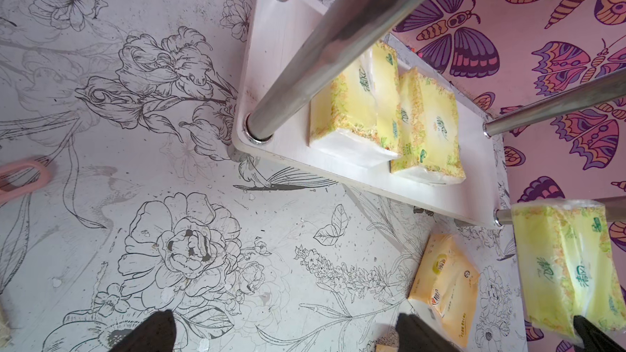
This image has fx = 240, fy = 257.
Question: Would the gripper still be short of the pale yellow tissue pack at (428,163) after advancing 90 mm in the direction it points?
Answer: Yes.

Question: need to line the fingers up with the pale yellow tissue pack at (428,163), which way, left or right?
Answer: right

